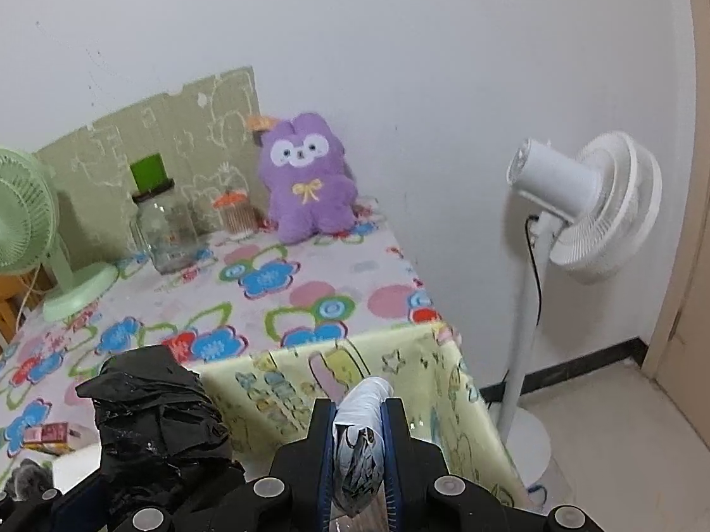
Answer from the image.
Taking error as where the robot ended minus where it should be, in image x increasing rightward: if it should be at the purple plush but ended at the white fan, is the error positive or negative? Positive
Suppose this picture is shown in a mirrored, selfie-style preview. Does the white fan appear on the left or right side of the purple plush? Left
